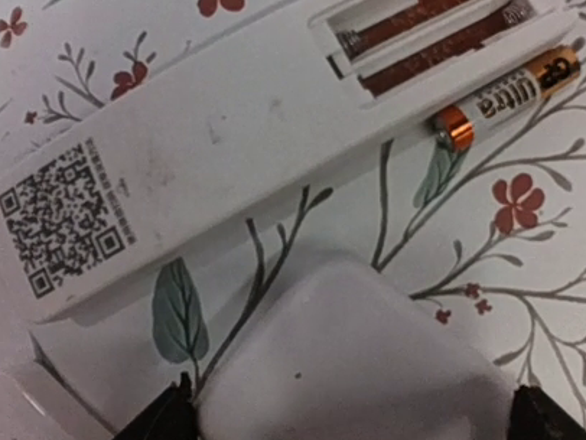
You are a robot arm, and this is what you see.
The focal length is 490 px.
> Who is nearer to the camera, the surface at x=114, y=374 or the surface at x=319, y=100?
the surface at x=319, y=100
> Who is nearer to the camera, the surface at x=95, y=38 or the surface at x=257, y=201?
the surface at x=257, y=201
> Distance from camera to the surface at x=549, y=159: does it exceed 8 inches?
no
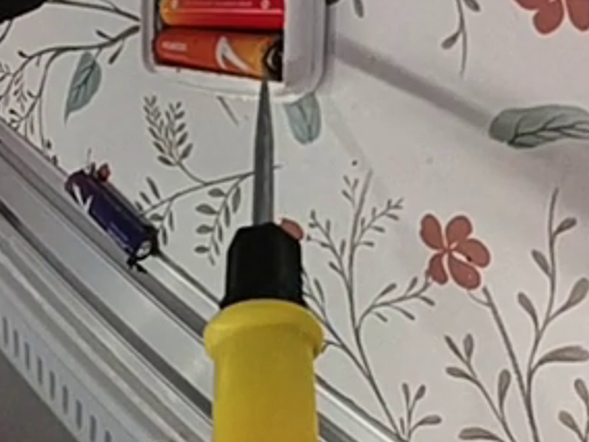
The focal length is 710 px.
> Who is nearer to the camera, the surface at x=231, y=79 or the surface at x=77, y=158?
the surface at x=231, y=79
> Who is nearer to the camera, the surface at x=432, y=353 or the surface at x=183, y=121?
the surface at x=432, y=353
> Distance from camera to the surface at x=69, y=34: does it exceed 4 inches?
yes
